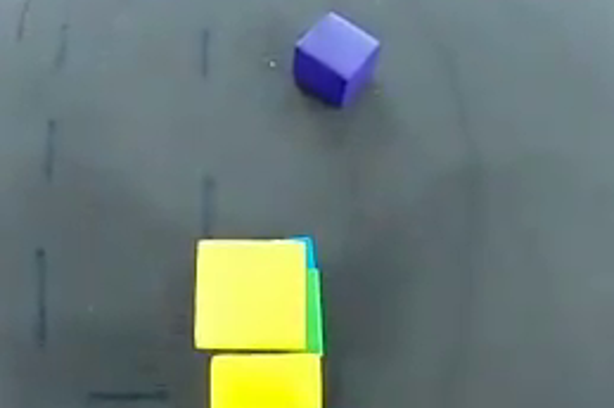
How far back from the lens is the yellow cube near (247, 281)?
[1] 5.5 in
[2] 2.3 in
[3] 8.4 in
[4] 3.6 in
[1]
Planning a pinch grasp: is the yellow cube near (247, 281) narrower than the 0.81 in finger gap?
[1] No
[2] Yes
[1]
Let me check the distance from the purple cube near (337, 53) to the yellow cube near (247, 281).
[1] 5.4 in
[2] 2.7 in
[1]
